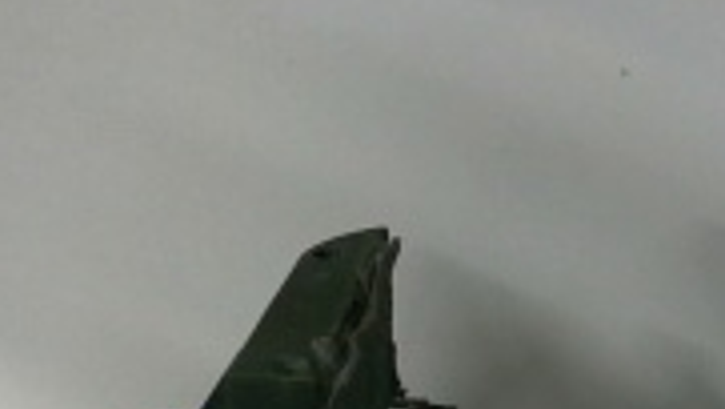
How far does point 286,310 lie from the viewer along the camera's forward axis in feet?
0.27

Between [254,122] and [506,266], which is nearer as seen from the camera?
[506,266]

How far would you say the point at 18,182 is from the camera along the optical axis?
153 mm

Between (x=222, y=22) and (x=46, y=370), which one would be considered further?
(x=222, y=22)

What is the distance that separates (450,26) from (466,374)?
0.06 m

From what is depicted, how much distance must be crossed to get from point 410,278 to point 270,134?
3.6 cm

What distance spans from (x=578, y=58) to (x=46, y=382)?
9.6cm

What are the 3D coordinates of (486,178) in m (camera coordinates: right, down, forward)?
(0.020, -0.004, 0.134)

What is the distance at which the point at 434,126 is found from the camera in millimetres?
141

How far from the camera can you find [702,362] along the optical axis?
114 mm

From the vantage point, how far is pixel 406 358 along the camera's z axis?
0.12 metres

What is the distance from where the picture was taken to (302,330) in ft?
0.26

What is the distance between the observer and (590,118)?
0.14m

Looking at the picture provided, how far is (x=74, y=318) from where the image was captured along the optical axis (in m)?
0.14

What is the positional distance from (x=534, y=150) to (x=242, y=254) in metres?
0.05

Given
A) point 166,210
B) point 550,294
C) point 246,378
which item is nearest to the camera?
point 246,378

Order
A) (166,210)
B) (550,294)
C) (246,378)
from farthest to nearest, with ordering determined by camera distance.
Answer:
(166,210) > (550,294) > (246,378)

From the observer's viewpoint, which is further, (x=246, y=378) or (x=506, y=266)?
(x=506, y=266)

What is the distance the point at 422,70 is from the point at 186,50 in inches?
1.67

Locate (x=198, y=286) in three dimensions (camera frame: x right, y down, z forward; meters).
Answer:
(-0.024, 0.013, 0.137)

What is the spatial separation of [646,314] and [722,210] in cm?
2.0

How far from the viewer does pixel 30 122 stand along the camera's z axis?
0.16m

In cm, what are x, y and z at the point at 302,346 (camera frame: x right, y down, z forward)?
(-0.5, 1.2, 7.6)
